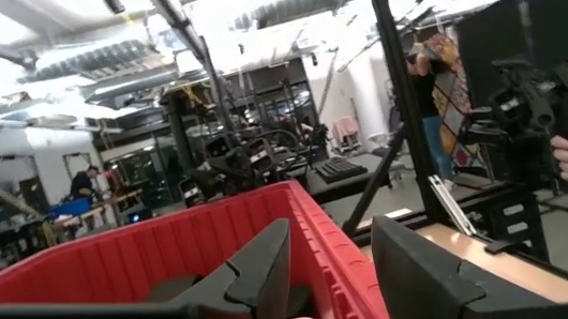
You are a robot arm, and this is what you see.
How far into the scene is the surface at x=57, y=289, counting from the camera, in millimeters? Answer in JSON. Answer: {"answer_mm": 576}
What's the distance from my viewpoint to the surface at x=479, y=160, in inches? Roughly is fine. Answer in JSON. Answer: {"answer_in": 135}
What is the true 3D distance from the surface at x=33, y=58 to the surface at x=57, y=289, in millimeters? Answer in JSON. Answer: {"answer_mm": 4214}
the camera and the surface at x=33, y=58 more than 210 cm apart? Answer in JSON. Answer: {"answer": true}
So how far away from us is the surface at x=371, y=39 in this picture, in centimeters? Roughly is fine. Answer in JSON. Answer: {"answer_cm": 554}
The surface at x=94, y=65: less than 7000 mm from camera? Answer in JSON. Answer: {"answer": true}
